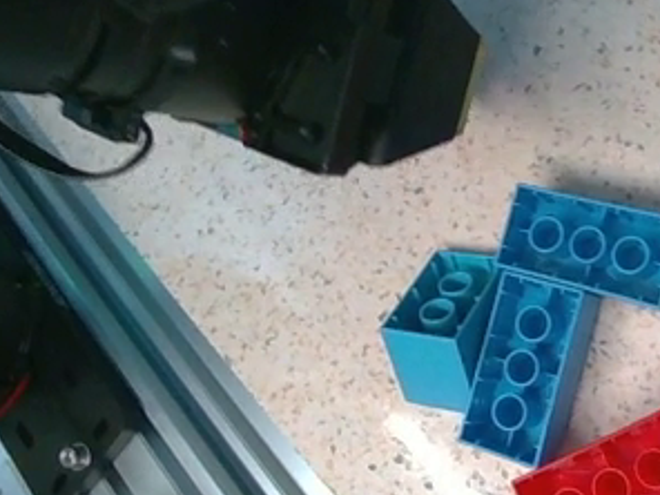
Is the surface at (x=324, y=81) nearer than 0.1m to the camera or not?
No
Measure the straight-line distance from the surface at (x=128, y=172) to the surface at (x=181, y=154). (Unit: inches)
Around 1.4in
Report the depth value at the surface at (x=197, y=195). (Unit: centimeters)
Around 43.2cm
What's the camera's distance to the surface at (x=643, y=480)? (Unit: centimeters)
Around 27.0cm
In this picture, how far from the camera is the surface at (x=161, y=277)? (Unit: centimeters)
Around 43.6cm
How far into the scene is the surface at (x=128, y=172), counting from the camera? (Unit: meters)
Around 0.460m
